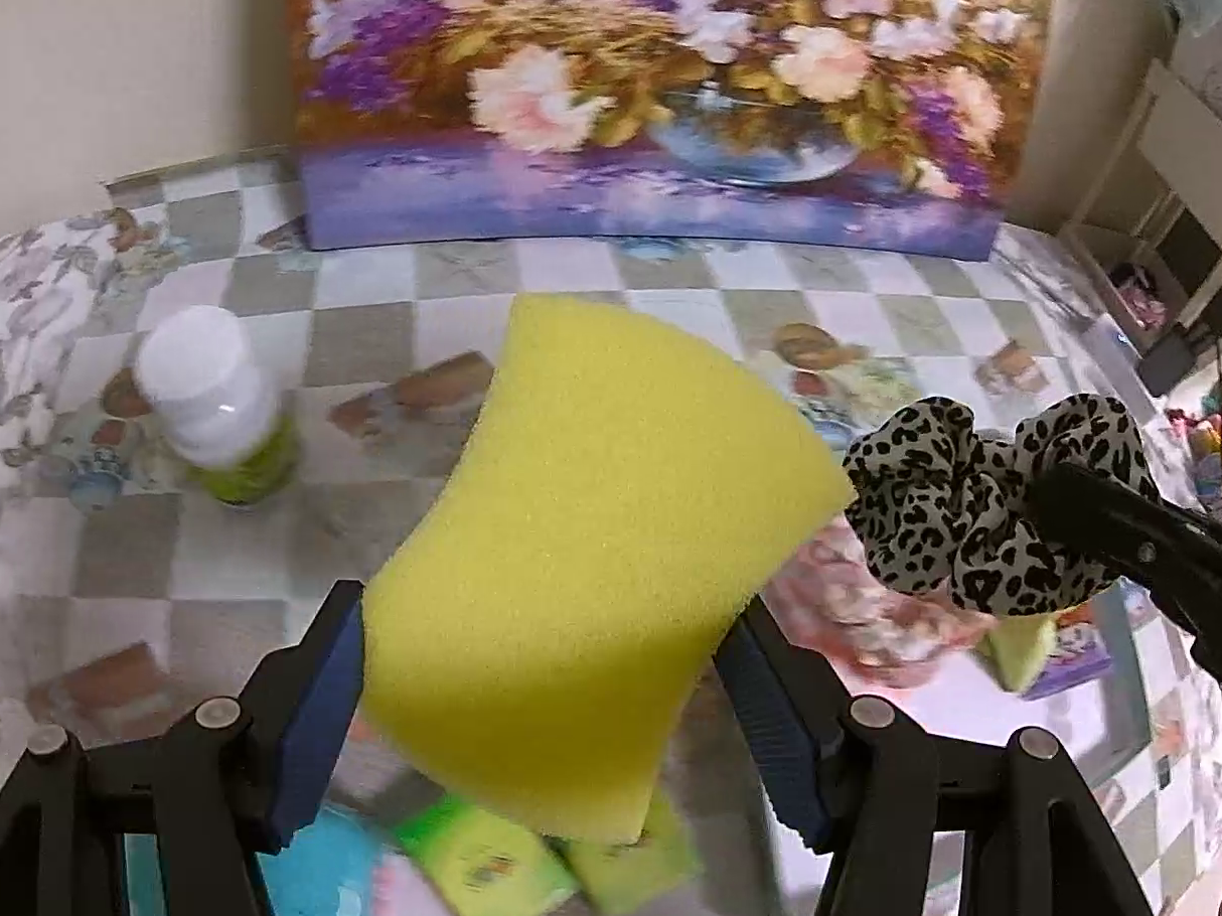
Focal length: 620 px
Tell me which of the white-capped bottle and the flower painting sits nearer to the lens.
That's the white-capped bottle.

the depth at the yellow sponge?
Depth: 106 millimeters.

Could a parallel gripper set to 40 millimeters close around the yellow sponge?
no

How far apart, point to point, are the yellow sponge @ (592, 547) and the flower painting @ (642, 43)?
It comes to 346 millimeters.

